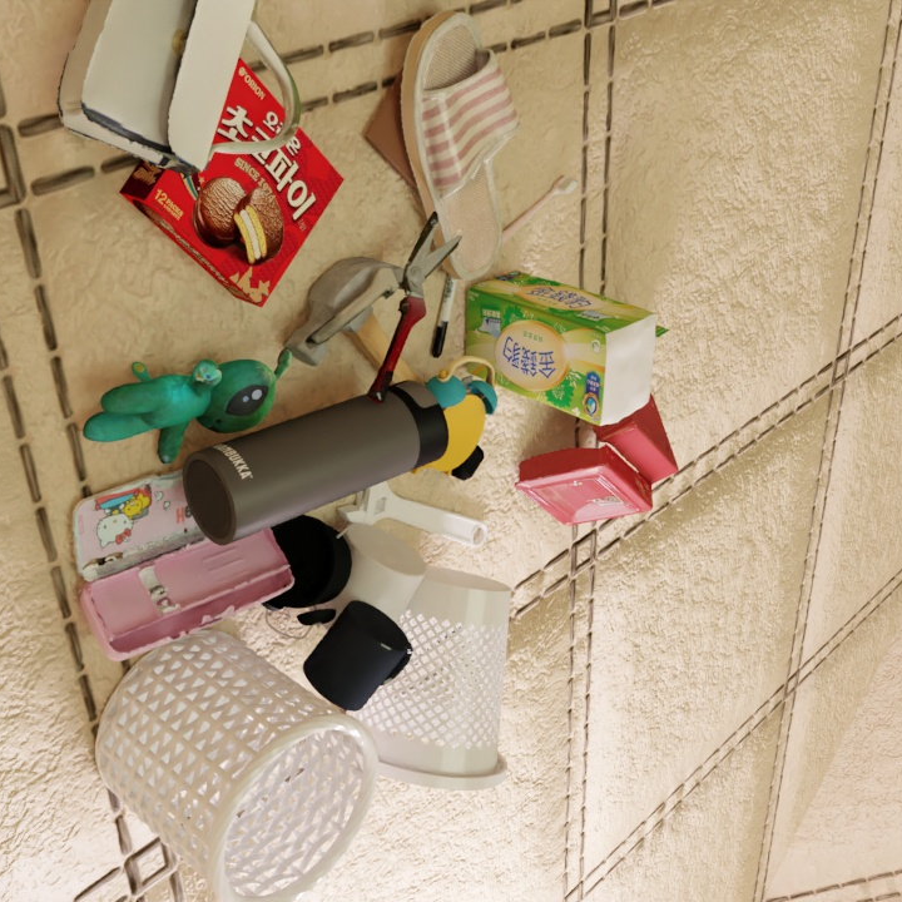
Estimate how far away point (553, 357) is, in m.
1.130
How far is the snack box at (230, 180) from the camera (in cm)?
92.8
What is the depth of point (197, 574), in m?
0.983
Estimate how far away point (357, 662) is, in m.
1.065
